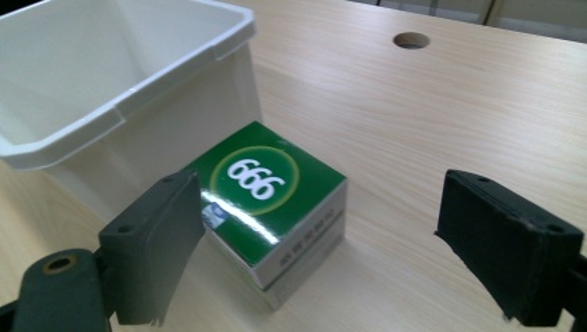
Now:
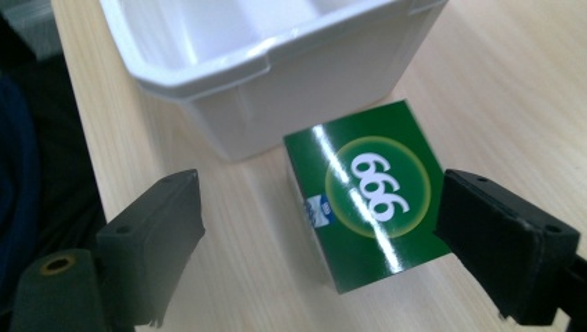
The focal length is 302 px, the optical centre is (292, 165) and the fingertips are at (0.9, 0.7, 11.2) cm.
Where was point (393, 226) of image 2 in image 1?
[277, 198]
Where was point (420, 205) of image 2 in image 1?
[291, 176]
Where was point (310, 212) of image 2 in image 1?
[206, 220]
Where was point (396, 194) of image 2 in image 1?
[271, 176]
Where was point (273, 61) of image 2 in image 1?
[125, 114]
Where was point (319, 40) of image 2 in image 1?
[156, 92]
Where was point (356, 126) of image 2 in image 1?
[224, 148]
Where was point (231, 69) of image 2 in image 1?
[90, 124]
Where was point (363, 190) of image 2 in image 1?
[243, 185]
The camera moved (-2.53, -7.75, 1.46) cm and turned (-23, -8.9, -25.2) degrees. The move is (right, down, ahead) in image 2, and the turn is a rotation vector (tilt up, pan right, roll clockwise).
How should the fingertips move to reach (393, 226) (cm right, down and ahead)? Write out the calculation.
Match in image 1: (277, 198)
Lens distortion: small
With the camera's turn undone = (277, 198) rotated by (23, 8.9, 25.2) degrees = (338, 78)
Disparity in y = 78 − 226 = -148 px
Pixels from centre = 78 − 165 = -87 px
Depth = (focal length × move down − pixels from centre × move ahead) / disparity = (302 × (-7.75) − (-87) × 1.46) / (-148) = (-2340.5 − (-127.02)) / (-148) = -2213.48 / (-148) = 15.0 cm
Right of the camera = (x − centre x) × depth / focal length = (393 − 292) × 15.0 / 302 = 5.0 cm
Down from the camera = (y − centre y) × depth / focal length = (226 − 165) × 15.0 / 302 = 3.0 cm
From the fingertips = (right, down, depth) − fingertips = (5.0, 3.0, 15.0) − (0.9, 0.7, 11.2) = (4.1, 2.3, 3.8) cm
If I closed now, would that point be between the fingertips? no
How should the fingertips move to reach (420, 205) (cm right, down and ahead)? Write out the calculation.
Match in image 1: (291, 176)
Lens distortion: small
With the camera's turn undone = (291, 176) rotated by (23, 8.9, 25.2) degrees = (362, 62)
Disparity in y = 62 − 205 = -143 px
Pixels from centre = 62 − 165 = -103 px
Depth = (focal length × move down − pixels from centre × move ahead) / disparity = (302 × (-7.75) − (-103) × 1.46) / (-143) = (-2340.5 − (-150.38)) / (-143) = -2190.12 / (-143) = 15.3 cm
Right of the camera = (x − centre x) × depth / focal length = (420 − 292) × 15.3 / 302 = 6.5 cm
Down from the camera = (y − centre y) × depth / focal length = (205 − 165) × 15.3 / 302 = 2.0 cm
From the fingertips = (right, down, depth) − fingertips = (6.5, 2.0, 15.3) − (0.9, 0.7, 11.2) = (5.6, 1.3, 4.1) cm
If I closed now, would that point be between the fingertips? no
